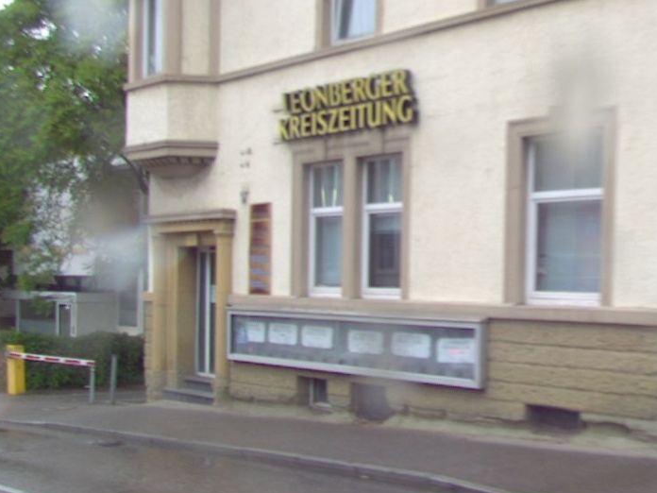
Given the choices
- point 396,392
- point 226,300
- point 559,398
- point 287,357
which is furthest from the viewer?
point 226,300

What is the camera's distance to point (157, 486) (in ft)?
55.5

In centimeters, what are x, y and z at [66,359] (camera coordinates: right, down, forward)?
(-524, 227, 2023)

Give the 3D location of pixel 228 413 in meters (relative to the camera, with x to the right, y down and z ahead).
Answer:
(-1.50, 2.51, 14.88)

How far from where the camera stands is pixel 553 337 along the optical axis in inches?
408

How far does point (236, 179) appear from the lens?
15.6 m

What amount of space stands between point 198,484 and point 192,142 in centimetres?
577

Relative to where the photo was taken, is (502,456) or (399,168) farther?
(399,168)

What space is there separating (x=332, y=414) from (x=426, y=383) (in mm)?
2021

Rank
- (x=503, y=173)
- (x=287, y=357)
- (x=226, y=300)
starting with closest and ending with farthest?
(x=503, y=173) → (x=287, y=357) → (x=226, y=300)

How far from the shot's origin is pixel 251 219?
15.3 meters

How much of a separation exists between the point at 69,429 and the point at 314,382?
3.77m

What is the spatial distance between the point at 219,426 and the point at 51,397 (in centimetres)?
961

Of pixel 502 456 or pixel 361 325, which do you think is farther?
pixel 361 325

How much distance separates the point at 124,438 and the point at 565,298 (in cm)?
659

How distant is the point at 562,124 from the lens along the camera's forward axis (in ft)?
34.3

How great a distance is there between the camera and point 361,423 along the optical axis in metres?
12.8

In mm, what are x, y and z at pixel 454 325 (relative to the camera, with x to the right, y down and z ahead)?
(1568, 947, 11592)

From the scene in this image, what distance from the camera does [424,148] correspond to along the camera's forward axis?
1226 cm

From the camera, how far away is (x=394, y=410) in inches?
500

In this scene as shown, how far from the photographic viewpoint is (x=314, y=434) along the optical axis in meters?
11.9

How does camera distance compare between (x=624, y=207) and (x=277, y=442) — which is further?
(x=277, y=442)

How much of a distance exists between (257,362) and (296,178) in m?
2.89
